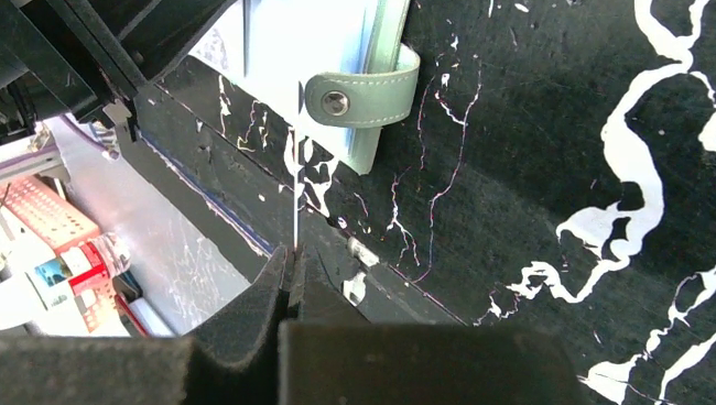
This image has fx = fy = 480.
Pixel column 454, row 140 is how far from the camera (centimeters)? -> Depth: 18.2 centimeters.
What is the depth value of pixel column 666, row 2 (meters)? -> It's about 0.121 meters away.
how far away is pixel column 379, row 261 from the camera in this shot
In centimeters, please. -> 24.6 centimeters, roughly.
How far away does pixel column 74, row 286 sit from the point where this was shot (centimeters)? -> I'd say 62.5 centimeters.
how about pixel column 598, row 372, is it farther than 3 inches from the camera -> Yes
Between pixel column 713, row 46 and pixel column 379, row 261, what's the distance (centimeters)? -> I'd say 16.2 centimeters.
